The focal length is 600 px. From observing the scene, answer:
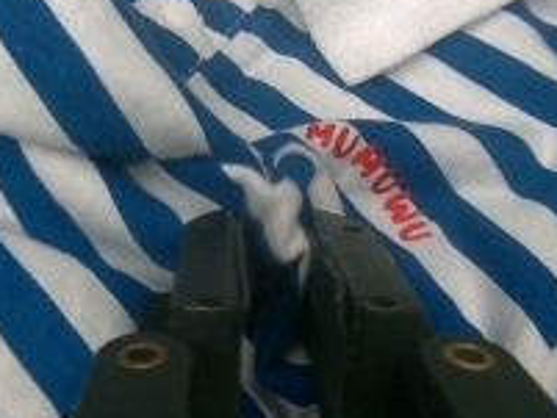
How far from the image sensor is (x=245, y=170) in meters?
0.101

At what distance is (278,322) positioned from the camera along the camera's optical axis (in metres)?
0.096

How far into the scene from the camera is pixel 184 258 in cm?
8.5

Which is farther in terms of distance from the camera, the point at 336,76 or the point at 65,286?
the point at 336,76

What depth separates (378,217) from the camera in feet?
0.397

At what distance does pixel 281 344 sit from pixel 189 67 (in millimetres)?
74

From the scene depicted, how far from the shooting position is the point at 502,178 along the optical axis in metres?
0.130

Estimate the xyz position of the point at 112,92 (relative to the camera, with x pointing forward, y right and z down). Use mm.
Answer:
(94, -26, -18)

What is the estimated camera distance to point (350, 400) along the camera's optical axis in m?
0.075

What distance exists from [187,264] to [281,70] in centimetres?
7.3

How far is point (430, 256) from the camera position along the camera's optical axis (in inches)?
4.83

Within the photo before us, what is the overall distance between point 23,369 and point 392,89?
99mm

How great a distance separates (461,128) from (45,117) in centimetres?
8.6

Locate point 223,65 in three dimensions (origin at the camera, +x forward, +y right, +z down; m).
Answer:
(0.142, -0.013, -0.033)

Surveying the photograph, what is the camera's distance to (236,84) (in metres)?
0.141

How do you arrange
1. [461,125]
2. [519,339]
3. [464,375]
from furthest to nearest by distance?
[461,125] → [519,339] → [464,375]

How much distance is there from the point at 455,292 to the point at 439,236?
0.56 inches

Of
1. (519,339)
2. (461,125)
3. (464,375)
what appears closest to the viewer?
(464,375)

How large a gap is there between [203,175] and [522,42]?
0.089 m

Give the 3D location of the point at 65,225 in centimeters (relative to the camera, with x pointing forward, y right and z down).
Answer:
(10.0, -3.6, 0.3)

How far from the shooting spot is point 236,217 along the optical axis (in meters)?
0.100

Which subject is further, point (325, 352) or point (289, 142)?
point (289, 142)

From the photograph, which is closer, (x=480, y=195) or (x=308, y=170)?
(x=308, y=170)
